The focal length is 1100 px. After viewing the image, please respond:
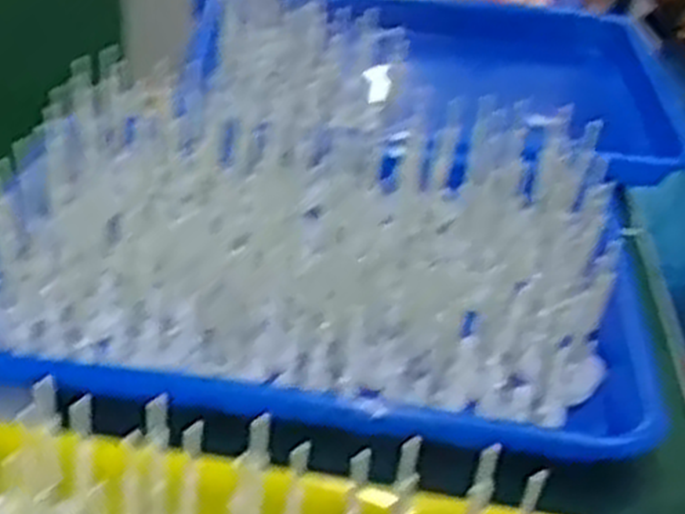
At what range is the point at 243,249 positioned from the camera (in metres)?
0.558

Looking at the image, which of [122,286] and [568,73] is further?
[568,73]

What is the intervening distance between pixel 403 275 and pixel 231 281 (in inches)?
3.36

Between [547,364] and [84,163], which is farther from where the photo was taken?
[84,163]

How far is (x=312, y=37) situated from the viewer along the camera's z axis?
729 mm

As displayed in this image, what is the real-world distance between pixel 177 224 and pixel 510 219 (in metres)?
0.183

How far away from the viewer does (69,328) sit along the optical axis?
0.487 metres

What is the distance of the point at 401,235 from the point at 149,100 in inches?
7.19

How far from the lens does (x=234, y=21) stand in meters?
0.746

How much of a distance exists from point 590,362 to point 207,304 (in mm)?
185

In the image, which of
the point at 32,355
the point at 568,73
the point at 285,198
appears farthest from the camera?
the point at 568,73

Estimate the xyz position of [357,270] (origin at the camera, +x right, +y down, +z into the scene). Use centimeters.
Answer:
(0.7, 0.7, 54.2)

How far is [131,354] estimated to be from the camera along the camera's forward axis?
1.634 ft

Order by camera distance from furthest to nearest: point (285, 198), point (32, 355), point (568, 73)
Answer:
point (568, 73), point (285, 198), point (32, 355)

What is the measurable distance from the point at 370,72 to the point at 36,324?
0.303m

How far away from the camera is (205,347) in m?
0.497

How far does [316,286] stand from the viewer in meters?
0.532

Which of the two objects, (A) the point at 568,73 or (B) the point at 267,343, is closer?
(B) the point at 267,343

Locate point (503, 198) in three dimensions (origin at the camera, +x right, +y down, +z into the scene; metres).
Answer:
(0.088, -0.032, 0.615)

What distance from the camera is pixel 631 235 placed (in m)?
0.650

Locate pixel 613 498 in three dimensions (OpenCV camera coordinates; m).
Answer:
(0.116, 0.104, 0.473)

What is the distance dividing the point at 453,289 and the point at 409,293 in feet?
0.096

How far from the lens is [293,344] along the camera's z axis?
1.664 ft
